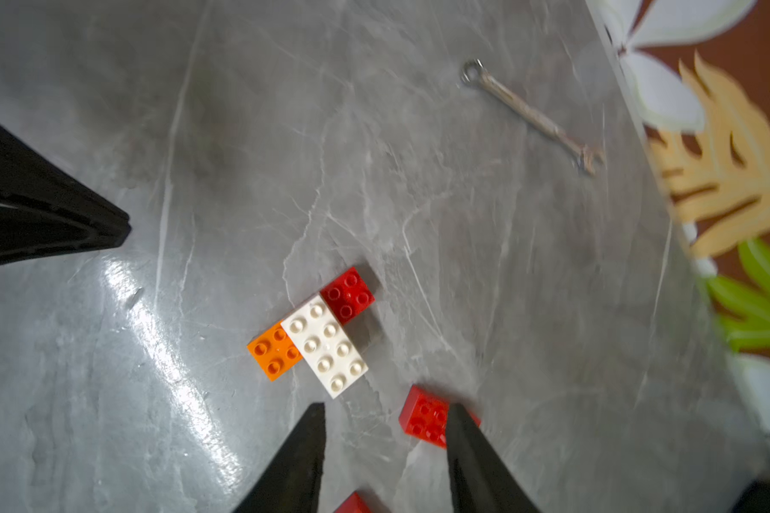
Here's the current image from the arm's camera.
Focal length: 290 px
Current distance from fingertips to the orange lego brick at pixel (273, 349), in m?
0.147 m.
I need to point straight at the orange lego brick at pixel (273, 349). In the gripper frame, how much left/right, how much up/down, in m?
0.085 m left; 0.067 m down.
